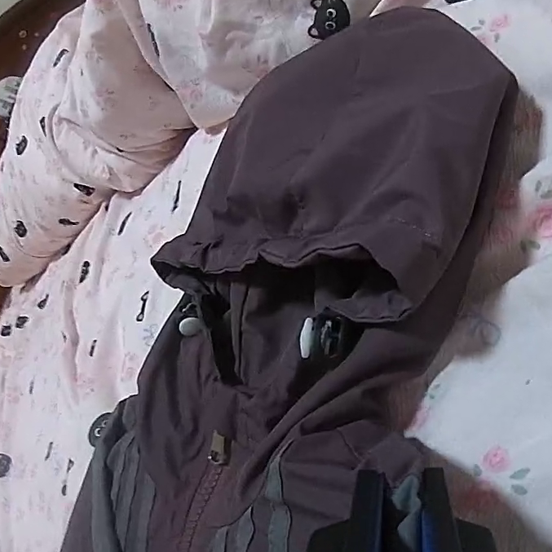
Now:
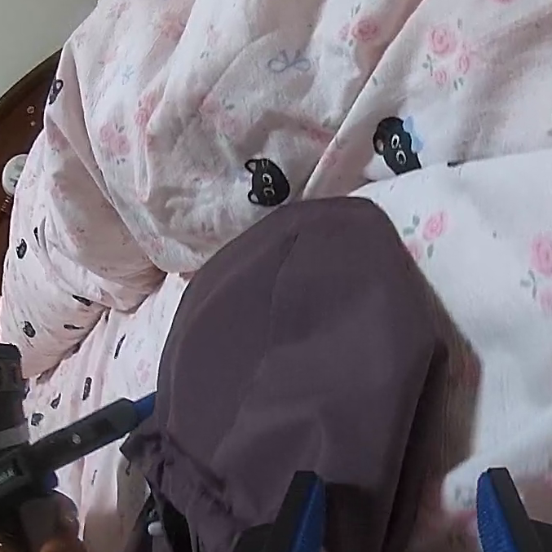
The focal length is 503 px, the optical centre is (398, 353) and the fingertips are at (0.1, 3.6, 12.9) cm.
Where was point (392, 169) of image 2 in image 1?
[451, 2]
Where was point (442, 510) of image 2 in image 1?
[519, 209]
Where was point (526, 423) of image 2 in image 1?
out of view
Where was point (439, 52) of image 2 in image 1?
out of view
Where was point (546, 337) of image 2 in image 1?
out of view
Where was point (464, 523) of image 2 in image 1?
[537, 226]
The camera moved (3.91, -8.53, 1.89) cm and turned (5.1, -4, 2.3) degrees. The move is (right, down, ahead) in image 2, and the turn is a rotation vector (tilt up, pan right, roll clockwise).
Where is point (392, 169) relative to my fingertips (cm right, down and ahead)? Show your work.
In image 1: (451, 2)
Lens distortion: too large to triangulate
Depth by eye ≈ 21.2 cm
Right of the camera ≈ -0.3 cm
Down from the camera ≈ -8.2 cm
From the fingertips = (right, down, depth) - fingertips = (-0.3, -8.2, 21.2) - (0.1, 3.6, 12.9) = (-0.4, -11.8, 8.3) cm
Is that point where the fingertips would close? no
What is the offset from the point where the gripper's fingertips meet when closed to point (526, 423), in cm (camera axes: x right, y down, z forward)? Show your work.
In image 1: out of view, so can't triangulate
Depth by eye ≈ 13.0 cm
Right of the camera = (x - centre x) * depth / focal length = (526 - 398) * 13.0 / 503 = 3.3 cm
Down from the camera = (y - centre y) * depth / focal length = (423 - 353) * 13.0 / 503 = 1.8 cm
From the fingertips = (right, down, depth) - fingertips = (3.3, 1.8, 13.0) - (0.1, 3.6, 12.9) = (3.2, -1.8, 0.1) cm
Is that point where the fingertips would close? maybe
